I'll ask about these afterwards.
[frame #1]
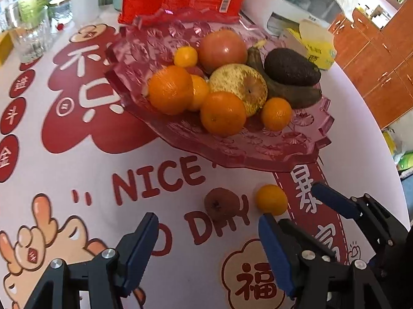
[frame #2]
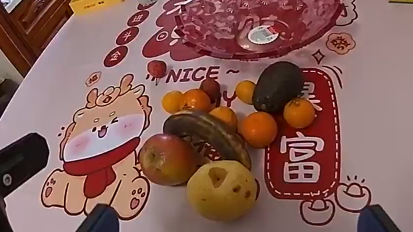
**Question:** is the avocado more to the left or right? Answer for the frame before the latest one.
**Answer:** Right

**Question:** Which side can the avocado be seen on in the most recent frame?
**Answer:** Right

